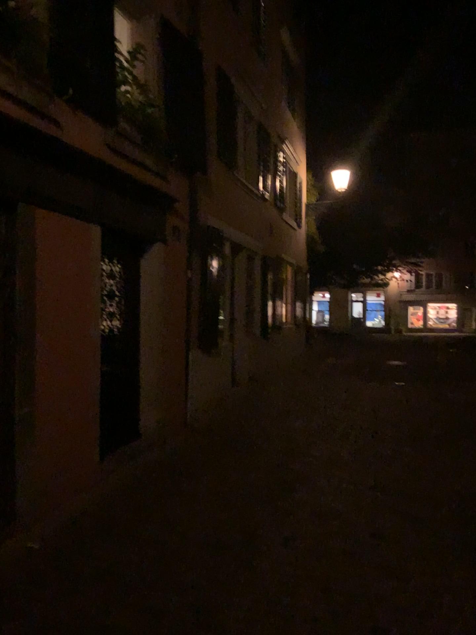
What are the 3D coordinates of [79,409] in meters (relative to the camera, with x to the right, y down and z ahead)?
(-1.22, 0.76, 4.10)

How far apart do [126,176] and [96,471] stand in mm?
2544

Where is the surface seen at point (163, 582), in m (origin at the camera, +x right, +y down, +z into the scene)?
(-0.39, 1.46, 2.84)

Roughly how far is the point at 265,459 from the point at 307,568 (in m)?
1.88

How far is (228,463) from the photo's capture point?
4680 millimetres

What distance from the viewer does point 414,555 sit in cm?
306

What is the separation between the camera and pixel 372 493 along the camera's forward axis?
157 inches

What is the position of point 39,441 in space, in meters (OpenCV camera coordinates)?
(-1.36, 0.90, 3.64)

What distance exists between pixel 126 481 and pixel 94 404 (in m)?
0.66

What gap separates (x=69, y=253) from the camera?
3951 mm

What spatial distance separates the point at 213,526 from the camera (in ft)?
11.4

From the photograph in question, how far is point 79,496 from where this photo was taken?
12.9 ft

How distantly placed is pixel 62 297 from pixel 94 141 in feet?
4.26

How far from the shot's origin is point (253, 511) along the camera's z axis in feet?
12.2

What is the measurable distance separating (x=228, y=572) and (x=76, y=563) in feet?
2.83

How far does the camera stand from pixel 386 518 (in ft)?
11.6

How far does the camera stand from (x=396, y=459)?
478 centimetres
